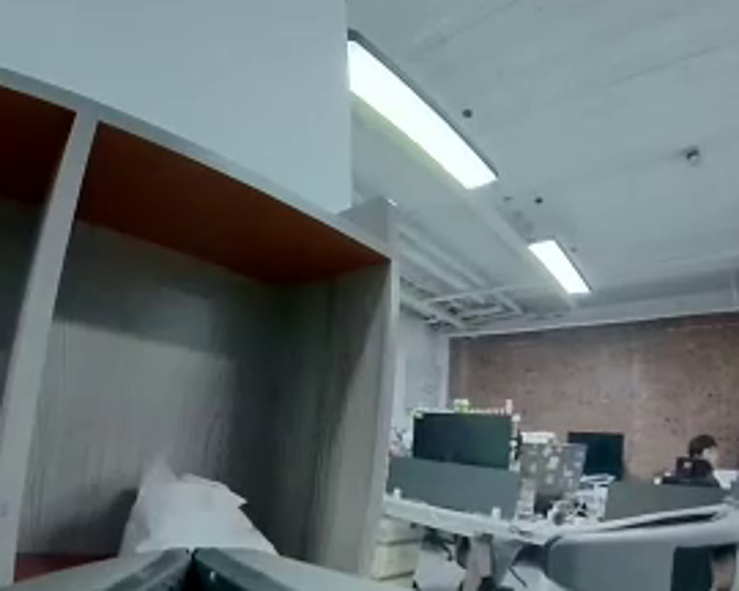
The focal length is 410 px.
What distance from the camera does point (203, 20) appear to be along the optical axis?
40.7cm

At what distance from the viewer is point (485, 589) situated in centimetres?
234.7

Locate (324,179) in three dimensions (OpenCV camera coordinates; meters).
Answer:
(-0.049, -0.141, 0.511)

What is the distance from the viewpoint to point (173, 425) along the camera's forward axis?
0.298 metres

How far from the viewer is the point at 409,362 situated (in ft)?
14.325

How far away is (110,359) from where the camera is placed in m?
0.264

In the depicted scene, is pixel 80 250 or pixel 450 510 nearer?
pixel 80 250

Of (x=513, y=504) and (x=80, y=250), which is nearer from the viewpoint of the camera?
(x=80, y=250)

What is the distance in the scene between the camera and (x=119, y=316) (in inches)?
10.85

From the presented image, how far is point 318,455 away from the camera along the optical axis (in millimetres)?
335

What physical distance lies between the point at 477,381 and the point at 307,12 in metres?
4.661

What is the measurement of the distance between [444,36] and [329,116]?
5.651 ft

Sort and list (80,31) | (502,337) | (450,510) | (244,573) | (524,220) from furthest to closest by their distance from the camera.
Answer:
1. (502,337)
2. (524,220)
3. (450,510)
4. (80,31)
5. (244,573)

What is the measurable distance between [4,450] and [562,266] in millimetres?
3830

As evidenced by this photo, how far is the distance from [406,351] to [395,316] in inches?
160.01

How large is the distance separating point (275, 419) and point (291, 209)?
208 mm

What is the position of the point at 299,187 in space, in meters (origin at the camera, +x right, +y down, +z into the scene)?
(-0.074, -0.124, 0.471)

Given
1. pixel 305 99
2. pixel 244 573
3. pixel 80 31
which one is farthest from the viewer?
pixel 305 99

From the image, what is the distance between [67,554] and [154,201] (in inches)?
10.65

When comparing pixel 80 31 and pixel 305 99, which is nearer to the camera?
pixel 80 31

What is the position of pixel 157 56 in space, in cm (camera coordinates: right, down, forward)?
(-18.5, -24.6, 34.8)

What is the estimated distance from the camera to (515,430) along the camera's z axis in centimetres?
221.7

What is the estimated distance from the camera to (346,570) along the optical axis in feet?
0.933
